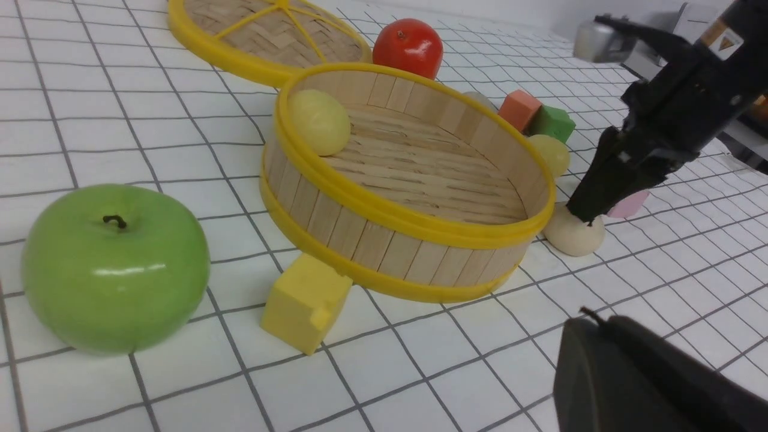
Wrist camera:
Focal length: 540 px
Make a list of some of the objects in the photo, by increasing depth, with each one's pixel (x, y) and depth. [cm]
- green apple: [109, 269], 22.3 cm
- yellow block: [309, 297], 28.5 cm
- bamboo steamer basket: [432, 196], 41.2 cm
- bamboo steamer basket: [266, 42], 53.6 cm
- red apple: [408, 45], 56.7 cm
- green block: [554, 122], 60.3 cm
- red block: [519, 108], 61.8 cm

